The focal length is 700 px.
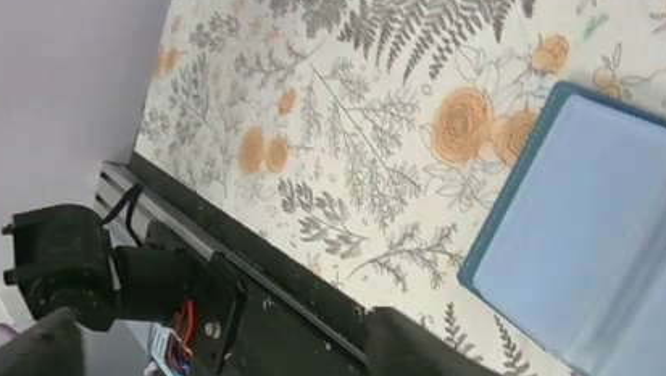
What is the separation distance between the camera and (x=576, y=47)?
331 mm

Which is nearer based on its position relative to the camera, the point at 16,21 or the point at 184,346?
the point at 184,346

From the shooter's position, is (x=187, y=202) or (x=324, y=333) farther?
(x=187, y=202)

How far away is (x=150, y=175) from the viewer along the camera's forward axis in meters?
0.712

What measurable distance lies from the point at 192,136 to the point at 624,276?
0.440 meters

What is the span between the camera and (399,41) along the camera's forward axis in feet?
1.405

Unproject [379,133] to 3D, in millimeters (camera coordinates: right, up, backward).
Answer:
(26, 32, -428)

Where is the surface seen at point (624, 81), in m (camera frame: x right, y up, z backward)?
(0.118, 0.043, -0.309)

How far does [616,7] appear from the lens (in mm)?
318

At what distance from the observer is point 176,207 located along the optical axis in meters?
0.649

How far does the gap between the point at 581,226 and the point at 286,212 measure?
0.238 m

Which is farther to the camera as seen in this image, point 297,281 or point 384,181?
point 297,281

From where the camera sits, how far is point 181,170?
2.136 ft

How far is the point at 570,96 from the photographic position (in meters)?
0.323

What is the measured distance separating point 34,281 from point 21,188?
0.357 meters

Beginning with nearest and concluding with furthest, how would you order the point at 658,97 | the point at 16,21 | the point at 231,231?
the point at 658,97
the point at 231,231
the point at 16,21

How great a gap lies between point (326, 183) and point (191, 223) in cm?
19.9

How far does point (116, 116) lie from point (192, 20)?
21.0cm

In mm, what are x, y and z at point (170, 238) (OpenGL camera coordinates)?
(-150, -46, -626)

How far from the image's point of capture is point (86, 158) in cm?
82.6

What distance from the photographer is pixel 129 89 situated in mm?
833

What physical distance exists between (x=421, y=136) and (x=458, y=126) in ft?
0.087

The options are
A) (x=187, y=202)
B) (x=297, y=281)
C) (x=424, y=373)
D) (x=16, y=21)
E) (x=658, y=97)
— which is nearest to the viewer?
(x=424, y=373)
